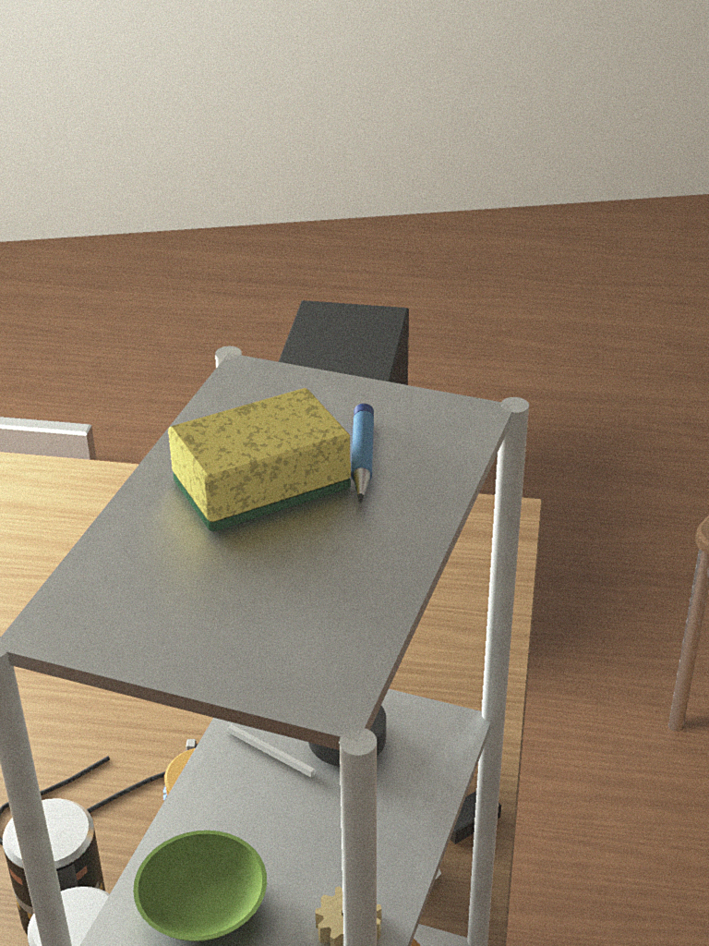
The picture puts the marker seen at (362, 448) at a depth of 81.2 cm.
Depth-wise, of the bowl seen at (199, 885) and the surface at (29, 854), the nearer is the surface at (29, 854).
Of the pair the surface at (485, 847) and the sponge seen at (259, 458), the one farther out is the surface at (485, 847).
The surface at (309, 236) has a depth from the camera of 430.1 cm.
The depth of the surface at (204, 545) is 76.2 cm.
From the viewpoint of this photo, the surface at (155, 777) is 134.2 cm away.
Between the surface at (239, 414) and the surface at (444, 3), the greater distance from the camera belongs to the surface at (444, 3).
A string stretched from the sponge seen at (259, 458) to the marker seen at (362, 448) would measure 7.5 cm.
